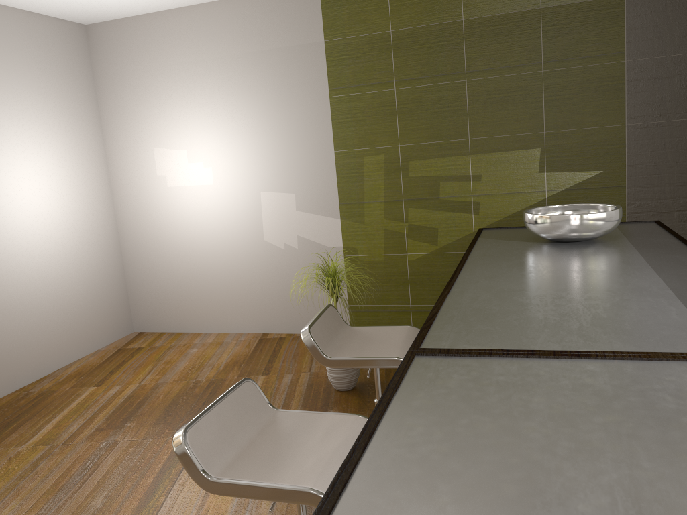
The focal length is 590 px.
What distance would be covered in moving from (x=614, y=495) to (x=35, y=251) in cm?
473

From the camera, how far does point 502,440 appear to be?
0.73 meters

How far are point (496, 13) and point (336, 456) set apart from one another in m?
3.58

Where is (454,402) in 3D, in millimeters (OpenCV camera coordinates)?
(158, 207, 849)

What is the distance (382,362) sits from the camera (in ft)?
7.14

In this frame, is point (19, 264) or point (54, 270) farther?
point (54, 270)

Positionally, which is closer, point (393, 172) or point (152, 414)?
point (152, 414)

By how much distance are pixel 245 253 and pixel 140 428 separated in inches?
76.0

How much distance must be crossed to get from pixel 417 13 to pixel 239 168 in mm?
1851

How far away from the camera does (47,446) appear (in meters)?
3.37

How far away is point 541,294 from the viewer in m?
1.38

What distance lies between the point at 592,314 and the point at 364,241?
3.57 m

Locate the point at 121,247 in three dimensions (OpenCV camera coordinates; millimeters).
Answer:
(-2038, -95, 5451)

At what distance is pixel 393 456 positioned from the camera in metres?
0.72

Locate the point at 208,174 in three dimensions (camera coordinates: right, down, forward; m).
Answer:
(-1.14, -0.71, 5.04)

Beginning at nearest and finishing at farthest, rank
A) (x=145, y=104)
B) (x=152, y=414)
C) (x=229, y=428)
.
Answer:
(x=229, y=428)
(x=152, y=414)
(x=145, y=104)

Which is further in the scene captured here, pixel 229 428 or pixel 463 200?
pixel 463 200

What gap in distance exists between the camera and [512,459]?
2.25 feet

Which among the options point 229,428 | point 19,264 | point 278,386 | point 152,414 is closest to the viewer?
point 229,428

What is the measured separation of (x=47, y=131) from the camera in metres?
4.68

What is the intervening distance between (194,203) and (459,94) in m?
2.39

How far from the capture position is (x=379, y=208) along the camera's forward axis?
4.65m

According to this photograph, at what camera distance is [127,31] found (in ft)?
16.4
